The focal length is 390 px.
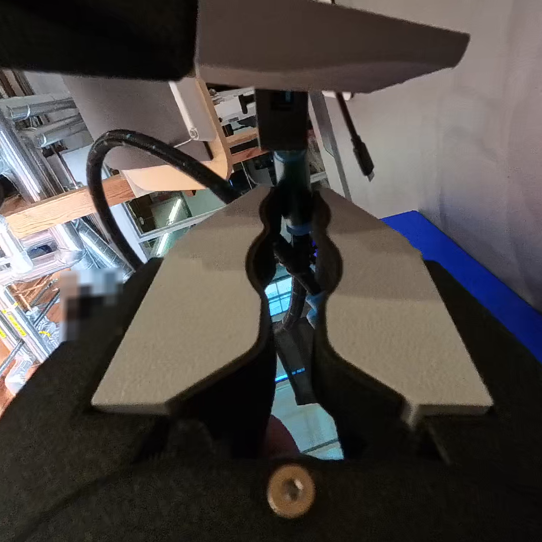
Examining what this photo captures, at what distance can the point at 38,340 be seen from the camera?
3.17m

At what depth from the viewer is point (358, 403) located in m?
0.07

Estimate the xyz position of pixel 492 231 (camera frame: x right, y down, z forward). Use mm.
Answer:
(135, -26, 225)

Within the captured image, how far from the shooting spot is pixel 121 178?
2.85 metres

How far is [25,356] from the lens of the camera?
3294mm

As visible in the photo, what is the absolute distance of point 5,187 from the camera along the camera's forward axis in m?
3.37

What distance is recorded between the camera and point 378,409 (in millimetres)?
67

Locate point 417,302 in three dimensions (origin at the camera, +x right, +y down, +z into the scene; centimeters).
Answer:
(3.1, 0.6, 8.1)

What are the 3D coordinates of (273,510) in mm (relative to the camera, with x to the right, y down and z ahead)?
(1, 29, 52)

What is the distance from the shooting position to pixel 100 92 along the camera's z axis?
51.8 cm

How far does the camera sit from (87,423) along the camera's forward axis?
66mm

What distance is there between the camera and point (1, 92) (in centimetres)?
328.2
